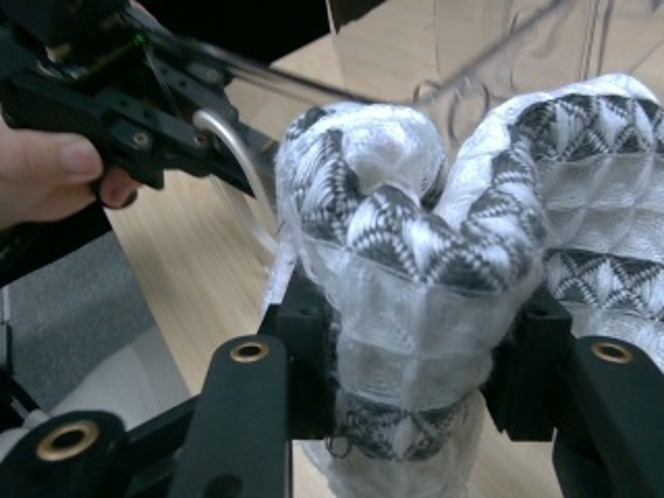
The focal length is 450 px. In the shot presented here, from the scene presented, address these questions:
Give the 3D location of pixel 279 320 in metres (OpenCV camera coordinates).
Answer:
(-0.008, 0.012, 0.074)

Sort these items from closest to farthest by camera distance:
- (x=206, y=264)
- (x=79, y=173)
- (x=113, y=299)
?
(x=79, y=173), (x=206, y=264), (x=113, y=299)

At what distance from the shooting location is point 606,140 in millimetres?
76

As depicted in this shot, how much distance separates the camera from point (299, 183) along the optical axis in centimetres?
6.9

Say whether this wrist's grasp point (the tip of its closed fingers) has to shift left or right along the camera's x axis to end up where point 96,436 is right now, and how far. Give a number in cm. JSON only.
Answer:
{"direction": "left", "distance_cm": 4.7}

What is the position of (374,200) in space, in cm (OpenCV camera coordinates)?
(0.6, -0.7, 6.5)

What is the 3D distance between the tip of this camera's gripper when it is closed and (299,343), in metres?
0.044

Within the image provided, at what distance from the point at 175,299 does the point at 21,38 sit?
0.154 metres

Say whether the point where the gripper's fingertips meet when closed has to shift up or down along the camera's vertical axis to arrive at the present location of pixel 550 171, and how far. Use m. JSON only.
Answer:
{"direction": "up", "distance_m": 0.020}

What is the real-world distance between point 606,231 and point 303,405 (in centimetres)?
6.7

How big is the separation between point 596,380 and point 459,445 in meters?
0.031

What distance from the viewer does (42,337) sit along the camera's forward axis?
131.1 centimetres

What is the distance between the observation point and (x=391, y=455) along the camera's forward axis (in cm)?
7.7

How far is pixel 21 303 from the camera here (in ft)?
4.745

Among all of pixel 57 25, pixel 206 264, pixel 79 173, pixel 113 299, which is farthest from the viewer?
pixel 113 299

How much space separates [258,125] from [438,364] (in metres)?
0.160

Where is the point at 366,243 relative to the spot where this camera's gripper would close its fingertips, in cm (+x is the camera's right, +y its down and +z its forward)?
(-1.2, -0.7, -4.9)

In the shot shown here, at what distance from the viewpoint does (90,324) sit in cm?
129.0

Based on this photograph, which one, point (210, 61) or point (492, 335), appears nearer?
point (492, 335)

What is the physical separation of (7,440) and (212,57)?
29.0cm

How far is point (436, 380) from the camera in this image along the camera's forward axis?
0.223 feet

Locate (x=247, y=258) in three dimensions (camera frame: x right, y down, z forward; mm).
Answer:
(-53, 6, 293)

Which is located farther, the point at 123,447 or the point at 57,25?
the point at 57,25

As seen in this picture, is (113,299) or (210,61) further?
(113,299)

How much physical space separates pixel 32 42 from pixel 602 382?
0.230m

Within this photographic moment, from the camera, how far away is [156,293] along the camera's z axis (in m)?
0.295

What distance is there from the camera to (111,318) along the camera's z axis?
1.284 metres
